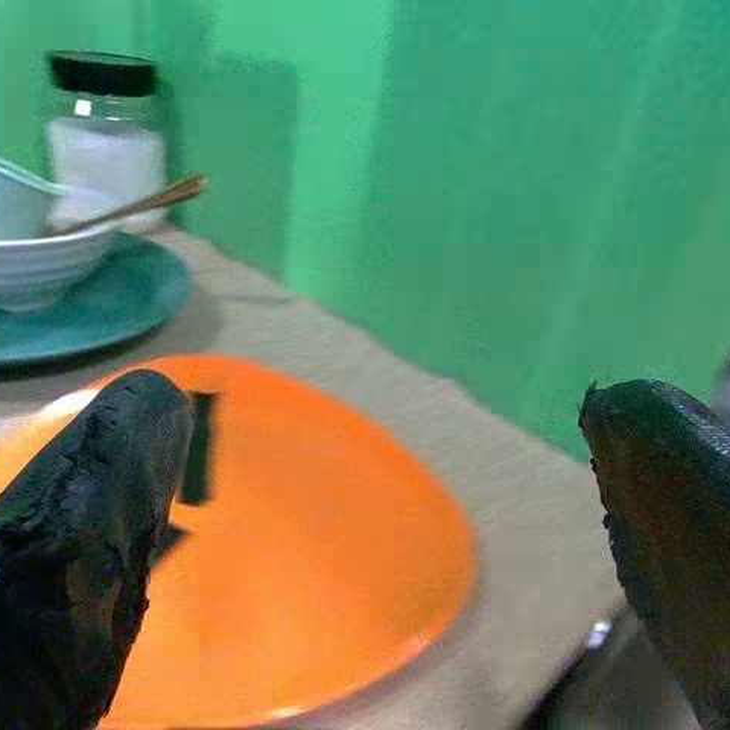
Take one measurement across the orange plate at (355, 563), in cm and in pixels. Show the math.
Physical size ≈ 12.6 cm
Edges: (177, 544), (473, 577)
Size in pixels = √((473 - 177)² + (577 - 544)²) = 298 px
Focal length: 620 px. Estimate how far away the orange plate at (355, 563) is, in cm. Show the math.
Depth = focal length × physical size / size in pixels = 620 × 12.6 / 298 = 26.2 cm
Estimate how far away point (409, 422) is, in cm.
37.0
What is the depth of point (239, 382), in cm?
36.2
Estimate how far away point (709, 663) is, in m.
0.069
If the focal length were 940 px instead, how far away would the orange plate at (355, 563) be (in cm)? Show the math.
Depth = focal length × physical size / size in pixels = 940 × 12.6 / 298 = 39.7 cm
